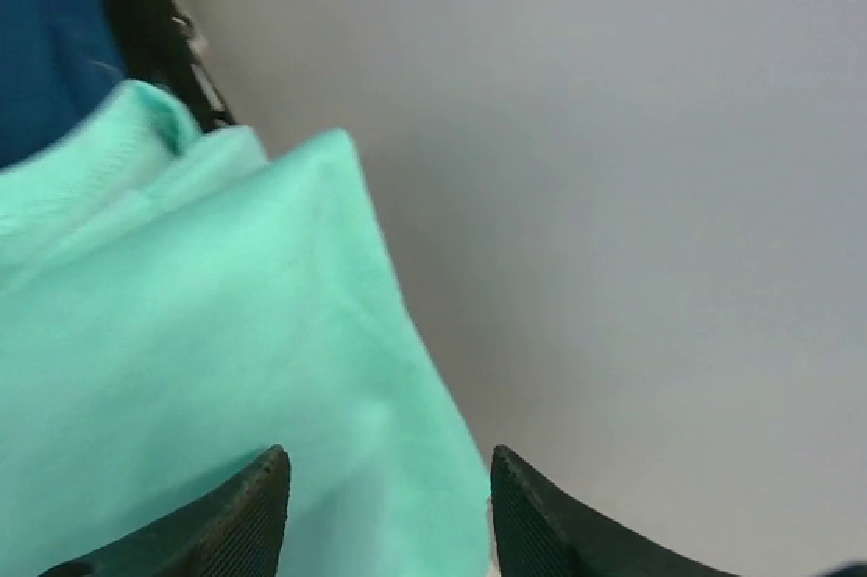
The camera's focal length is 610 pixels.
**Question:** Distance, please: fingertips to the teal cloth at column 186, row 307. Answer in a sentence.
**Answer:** The gap from the gripper tips to the teal cloth at column 186, row 307 is around 6 cm.

